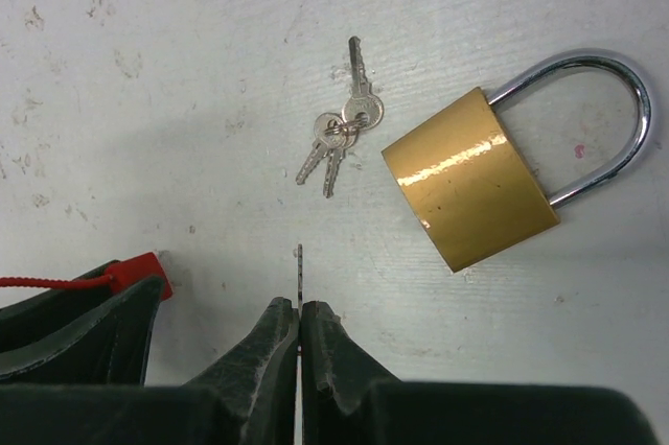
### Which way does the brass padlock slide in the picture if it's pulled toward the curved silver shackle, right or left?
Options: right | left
right

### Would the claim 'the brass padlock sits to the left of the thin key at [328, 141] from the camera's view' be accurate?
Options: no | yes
no

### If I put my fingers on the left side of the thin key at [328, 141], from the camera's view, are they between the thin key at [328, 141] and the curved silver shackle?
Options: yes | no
no

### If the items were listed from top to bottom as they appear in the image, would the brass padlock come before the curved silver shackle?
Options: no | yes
no

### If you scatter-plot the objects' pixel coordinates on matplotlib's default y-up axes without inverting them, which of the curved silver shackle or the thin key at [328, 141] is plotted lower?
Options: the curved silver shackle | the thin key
the curved silver shackle

